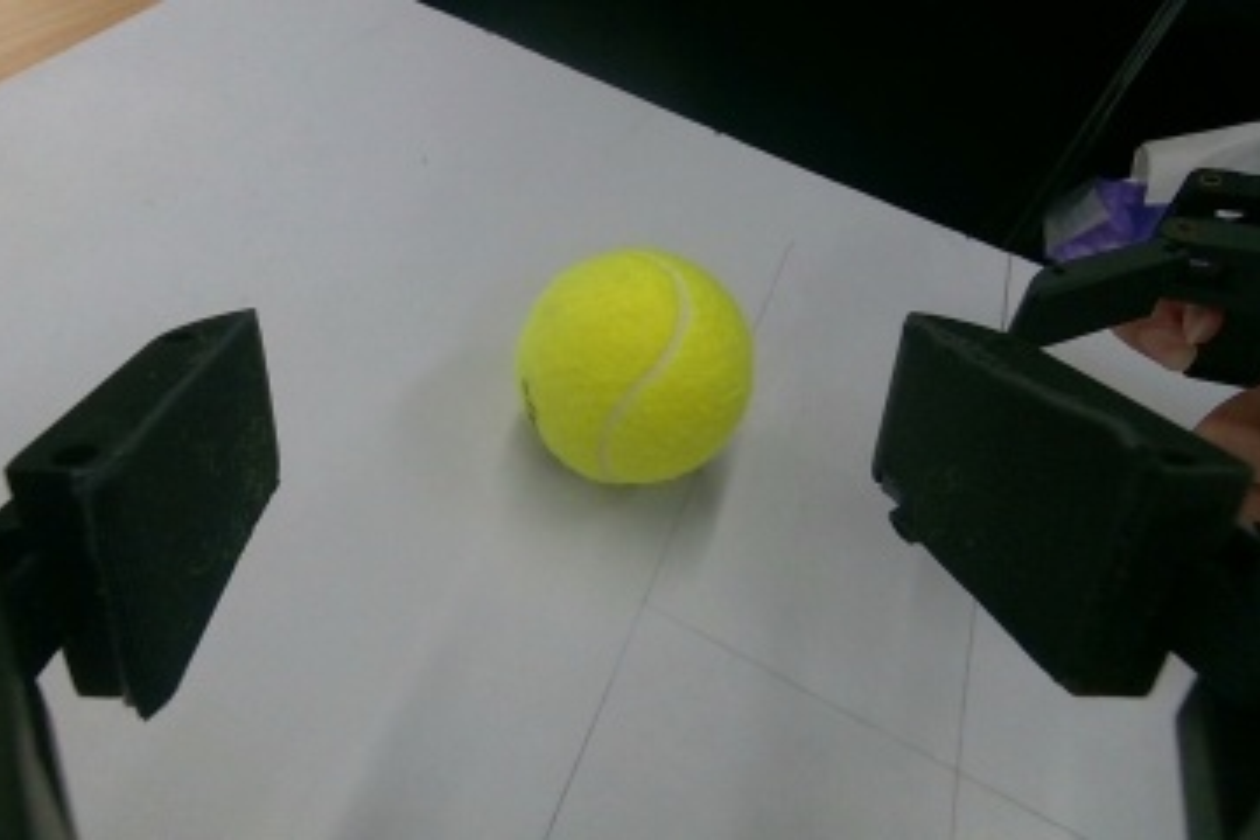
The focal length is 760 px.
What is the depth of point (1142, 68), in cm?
67.6
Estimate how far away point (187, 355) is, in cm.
9.0
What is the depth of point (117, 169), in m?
0.277
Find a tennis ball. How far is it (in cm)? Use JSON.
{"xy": [635, 341], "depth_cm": 18.8}
